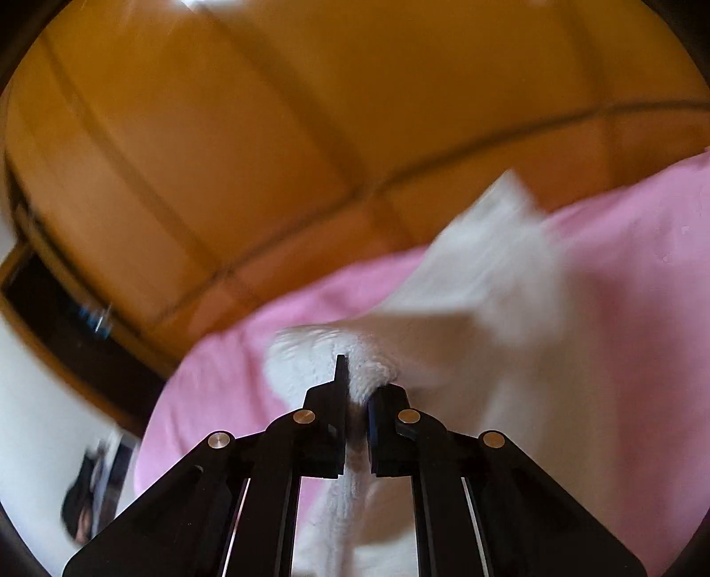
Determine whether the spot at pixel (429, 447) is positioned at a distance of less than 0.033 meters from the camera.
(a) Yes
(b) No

(b)

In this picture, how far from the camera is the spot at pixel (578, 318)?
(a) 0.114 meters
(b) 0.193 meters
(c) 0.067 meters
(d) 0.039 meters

(b)

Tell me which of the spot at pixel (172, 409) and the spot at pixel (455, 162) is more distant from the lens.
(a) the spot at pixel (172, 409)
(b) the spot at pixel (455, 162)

(a)

